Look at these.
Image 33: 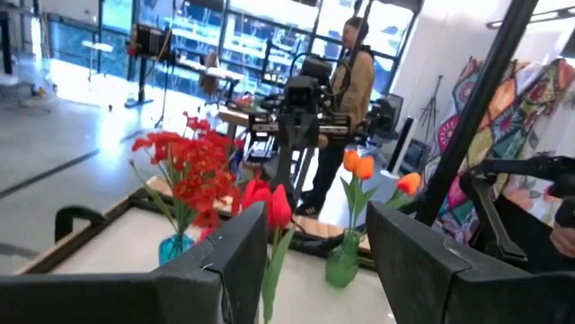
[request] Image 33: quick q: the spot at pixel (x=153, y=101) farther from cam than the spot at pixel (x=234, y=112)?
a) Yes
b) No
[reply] a
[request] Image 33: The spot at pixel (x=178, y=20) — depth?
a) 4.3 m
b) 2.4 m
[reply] a
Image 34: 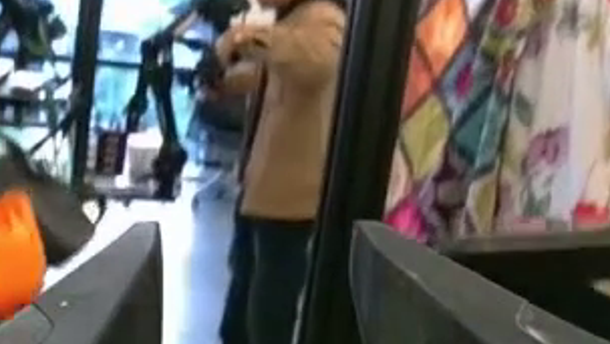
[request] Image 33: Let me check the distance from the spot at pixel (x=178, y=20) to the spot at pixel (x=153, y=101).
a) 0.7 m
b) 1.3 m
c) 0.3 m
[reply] b
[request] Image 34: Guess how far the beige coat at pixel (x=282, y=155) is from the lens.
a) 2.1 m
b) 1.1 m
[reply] a
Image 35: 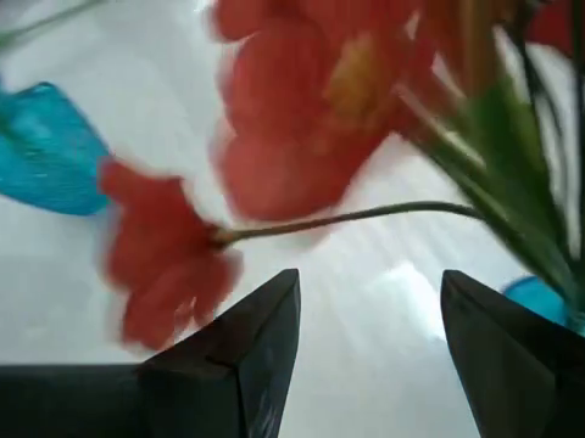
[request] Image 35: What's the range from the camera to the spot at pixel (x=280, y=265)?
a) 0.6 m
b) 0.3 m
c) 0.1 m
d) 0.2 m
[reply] b
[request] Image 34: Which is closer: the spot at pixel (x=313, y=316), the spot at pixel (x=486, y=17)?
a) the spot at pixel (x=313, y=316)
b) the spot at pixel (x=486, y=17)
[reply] a
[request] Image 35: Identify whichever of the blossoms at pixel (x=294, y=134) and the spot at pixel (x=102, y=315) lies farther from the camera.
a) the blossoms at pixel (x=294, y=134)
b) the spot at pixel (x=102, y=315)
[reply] b
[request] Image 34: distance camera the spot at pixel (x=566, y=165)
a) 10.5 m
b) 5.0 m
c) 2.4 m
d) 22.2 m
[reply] c
